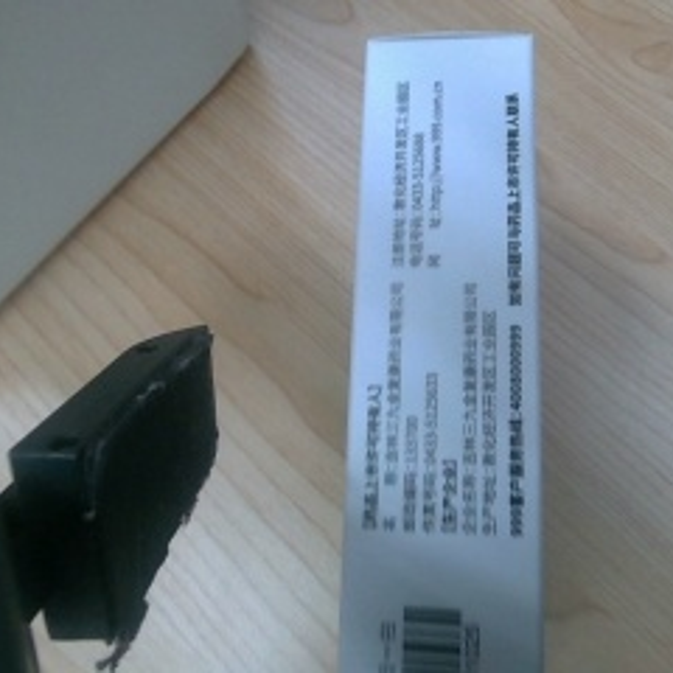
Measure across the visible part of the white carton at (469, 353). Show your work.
Physical size ≈ 3.1 cm
Opposite edges: (351, 353), (536, 353)
Size in pixels = 536 - 351 = 185 px
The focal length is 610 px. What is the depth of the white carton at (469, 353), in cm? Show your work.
Depth = focal length × physical size / size in pixels = 610 × 3.1 / 185 = 10.2 cm
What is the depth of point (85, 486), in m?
0.064
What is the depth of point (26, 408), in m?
0.185
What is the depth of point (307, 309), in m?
0.193
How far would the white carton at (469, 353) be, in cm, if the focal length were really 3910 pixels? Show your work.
Depth = focal length × physical size / size in pixels = 3910 × 3.1 / 185 = 65.5 cm
